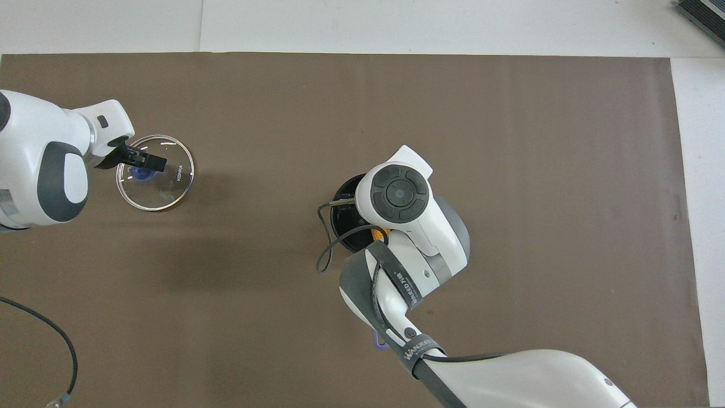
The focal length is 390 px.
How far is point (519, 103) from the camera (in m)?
0.918
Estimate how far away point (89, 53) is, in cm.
93.0
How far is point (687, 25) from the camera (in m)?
0.958
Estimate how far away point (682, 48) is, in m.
0.939
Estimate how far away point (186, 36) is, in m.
0.936
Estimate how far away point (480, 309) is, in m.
0.854
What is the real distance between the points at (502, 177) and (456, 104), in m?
0.202
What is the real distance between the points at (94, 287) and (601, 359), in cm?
111.4
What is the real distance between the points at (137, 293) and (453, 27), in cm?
95.3
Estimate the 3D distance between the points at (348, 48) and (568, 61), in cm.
53.2
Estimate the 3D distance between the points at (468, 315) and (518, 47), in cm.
64.7
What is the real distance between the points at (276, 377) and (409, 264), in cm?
51.3
